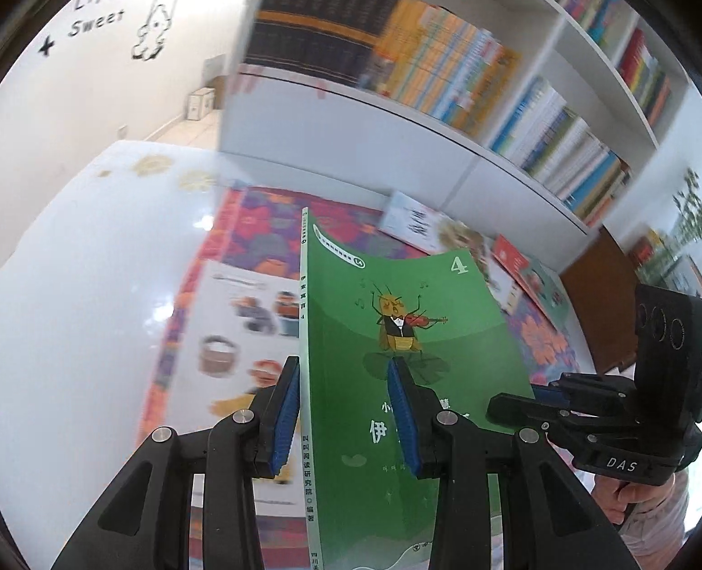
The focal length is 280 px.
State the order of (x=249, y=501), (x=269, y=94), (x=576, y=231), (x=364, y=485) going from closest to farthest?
(x=249, y=501)
(x=364, y=485)
(x=269, y=94)
(x=576, y=231)

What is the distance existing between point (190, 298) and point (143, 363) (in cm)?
8.9

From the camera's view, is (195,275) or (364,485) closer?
(364,485)

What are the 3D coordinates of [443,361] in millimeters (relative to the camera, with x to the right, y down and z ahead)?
(60, 49, 169)

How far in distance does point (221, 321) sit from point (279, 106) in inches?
15.66

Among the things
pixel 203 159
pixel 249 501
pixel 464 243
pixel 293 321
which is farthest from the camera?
pixel 464 243

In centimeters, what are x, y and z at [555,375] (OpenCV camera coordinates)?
(39.3, 17.0, 40.8)

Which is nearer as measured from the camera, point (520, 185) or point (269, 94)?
point (269, 94)

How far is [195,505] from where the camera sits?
0.136m

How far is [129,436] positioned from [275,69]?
0.547m

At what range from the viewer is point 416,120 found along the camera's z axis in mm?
441

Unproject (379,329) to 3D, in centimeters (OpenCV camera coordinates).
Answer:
(1.7, 2.7, 16.6)

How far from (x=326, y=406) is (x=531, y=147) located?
0.691m

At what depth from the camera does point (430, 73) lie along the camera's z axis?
1.312 ft

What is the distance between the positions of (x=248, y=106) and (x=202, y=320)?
403 mm

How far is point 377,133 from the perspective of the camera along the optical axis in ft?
1.524

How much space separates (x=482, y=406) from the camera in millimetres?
151

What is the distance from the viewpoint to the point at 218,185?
40.6 cm

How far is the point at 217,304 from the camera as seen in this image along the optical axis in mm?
238

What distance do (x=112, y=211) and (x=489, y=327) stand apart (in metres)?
0.497

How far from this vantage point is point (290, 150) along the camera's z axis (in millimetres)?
488

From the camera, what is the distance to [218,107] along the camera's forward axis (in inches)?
88.74

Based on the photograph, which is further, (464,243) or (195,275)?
(464,243)
